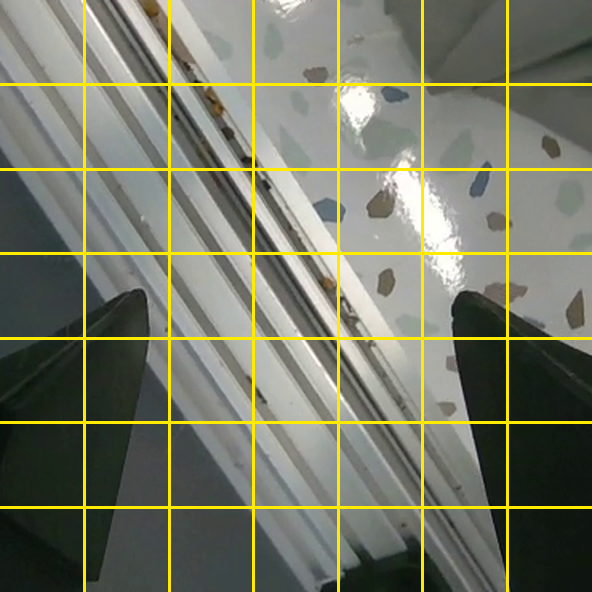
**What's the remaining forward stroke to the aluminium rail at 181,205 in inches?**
5.0

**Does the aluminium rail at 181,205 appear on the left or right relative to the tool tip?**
left

